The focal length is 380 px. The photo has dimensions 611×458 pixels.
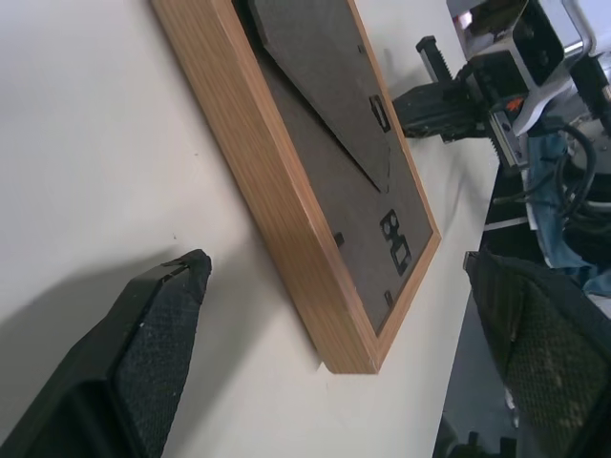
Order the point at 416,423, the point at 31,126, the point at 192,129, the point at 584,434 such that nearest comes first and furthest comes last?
the point at 584,434
the point at 31,126
the point at 192,129
the point at 416,423

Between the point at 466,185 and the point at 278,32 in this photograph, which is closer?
the point at 278,32

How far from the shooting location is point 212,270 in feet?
0.381

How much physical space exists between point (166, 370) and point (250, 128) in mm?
73

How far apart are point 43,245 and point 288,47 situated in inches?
3.72

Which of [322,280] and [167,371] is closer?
[167,371]

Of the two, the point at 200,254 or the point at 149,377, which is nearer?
the point at 149,377

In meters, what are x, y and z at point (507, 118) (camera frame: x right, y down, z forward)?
(0.137, -0.076, 0.254)

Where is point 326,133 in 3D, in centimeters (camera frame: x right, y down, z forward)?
(0.8, -3.7, 14.3)

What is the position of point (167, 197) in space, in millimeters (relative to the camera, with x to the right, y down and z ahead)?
(-40, -10, 109)

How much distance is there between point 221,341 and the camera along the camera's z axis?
114 millimetres

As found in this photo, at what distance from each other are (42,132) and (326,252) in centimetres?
8.4

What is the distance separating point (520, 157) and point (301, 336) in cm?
19.5

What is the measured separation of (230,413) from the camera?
112mm

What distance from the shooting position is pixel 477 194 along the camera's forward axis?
418mm

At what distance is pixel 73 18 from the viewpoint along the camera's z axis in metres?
0.098

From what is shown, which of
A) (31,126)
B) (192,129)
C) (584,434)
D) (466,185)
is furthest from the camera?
(466,185)

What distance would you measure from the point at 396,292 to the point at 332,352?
4.4 cm

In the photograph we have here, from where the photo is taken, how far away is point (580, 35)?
0.618 ft

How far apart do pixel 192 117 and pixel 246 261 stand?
0.051 metres

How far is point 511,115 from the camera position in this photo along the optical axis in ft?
0.847

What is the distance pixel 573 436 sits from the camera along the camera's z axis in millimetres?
62

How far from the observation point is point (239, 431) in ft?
0.373
